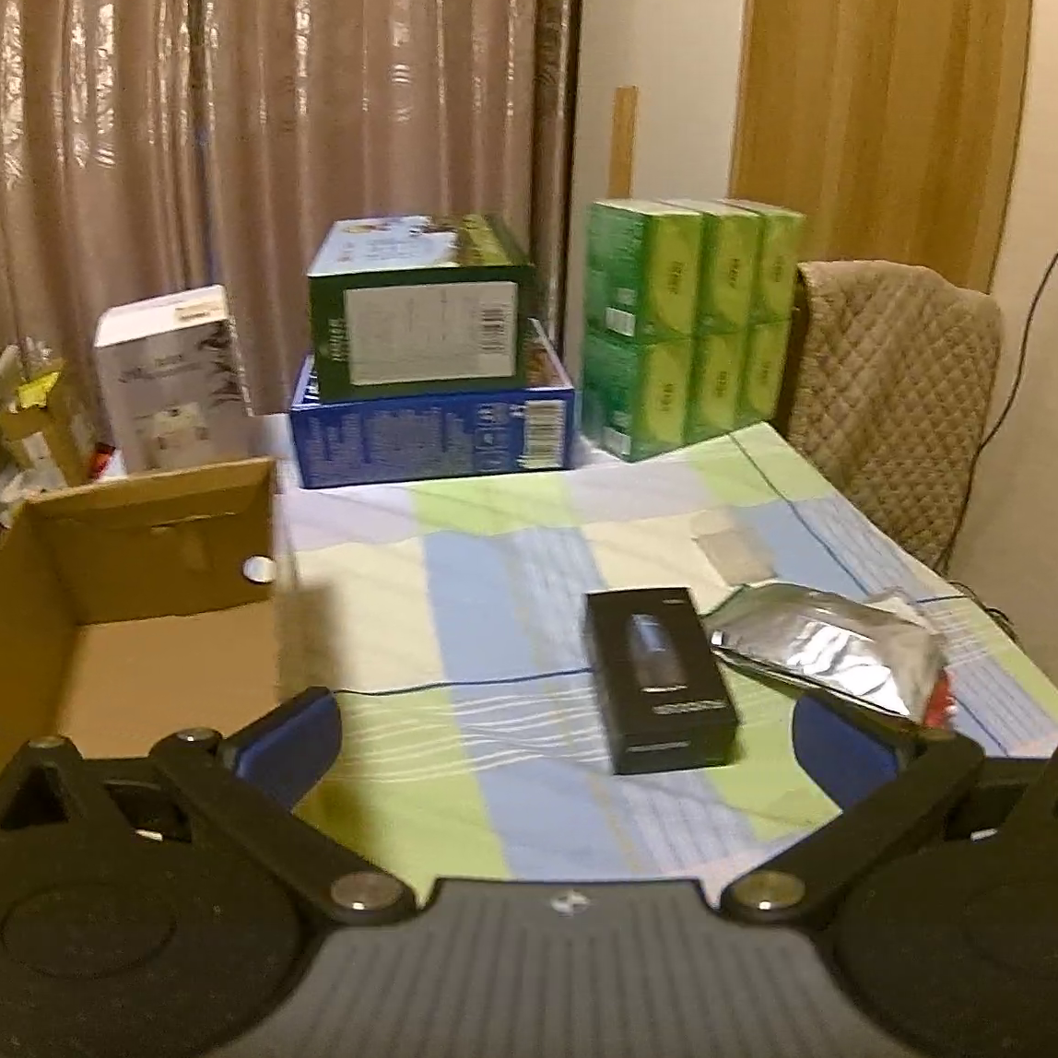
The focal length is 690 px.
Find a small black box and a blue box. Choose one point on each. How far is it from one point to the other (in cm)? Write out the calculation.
Small black box: pixel (660, 679), depth ~ 42.6 cm
Blue box: pixel (432, 405), depth ~ 63.3 cm
Offset across the image ~ 28.1 cm
Depth offset = 63.3 - 42.6 = 20.7 cm
Total distance = sqrt(offset across the image**2 + depth offset**2) = sqrt(28.1**2 + 20.7**2) = 34.9 cm
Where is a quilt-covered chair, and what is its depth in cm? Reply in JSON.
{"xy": [893, 396], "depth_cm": 91.5}
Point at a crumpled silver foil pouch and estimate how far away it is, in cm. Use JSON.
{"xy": [833, 645], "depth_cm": 45.1}
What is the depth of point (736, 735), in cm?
41.0
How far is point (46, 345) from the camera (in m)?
1.326
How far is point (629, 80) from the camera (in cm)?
99.9
